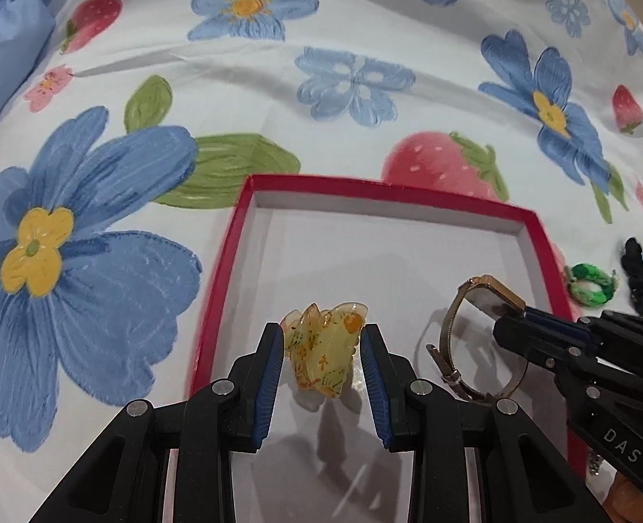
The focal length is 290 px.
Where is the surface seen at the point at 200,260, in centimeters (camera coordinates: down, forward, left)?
(0.0, 15.8, 6.9)

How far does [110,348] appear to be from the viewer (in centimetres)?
12.4

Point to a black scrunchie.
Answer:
[637,274]

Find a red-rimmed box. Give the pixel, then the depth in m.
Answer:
(221,274), 0.142 m

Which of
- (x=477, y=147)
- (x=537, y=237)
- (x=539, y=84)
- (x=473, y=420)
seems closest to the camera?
(x=473, y=420)

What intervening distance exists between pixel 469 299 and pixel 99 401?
20.9 cm

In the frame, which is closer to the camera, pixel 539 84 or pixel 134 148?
pixel 134 148

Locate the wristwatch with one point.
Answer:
[477, 297]

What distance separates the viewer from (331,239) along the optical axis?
0.18 meters

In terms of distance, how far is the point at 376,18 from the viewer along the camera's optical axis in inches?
9.78

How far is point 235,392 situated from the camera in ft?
0.25

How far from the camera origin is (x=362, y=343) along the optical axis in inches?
4.49

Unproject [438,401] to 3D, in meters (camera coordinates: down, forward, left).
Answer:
(0.040, 0.072, -0.033)

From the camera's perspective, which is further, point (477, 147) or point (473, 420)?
point (477, 147)

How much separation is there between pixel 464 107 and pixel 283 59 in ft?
0.60

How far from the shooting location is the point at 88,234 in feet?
0.49

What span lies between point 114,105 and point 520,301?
35.1 centimetres

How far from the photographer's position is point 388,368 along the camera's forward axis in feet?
0.29

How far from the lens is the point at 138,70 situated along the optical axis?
0.686 ft

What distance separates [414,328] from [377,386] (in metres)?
0.08
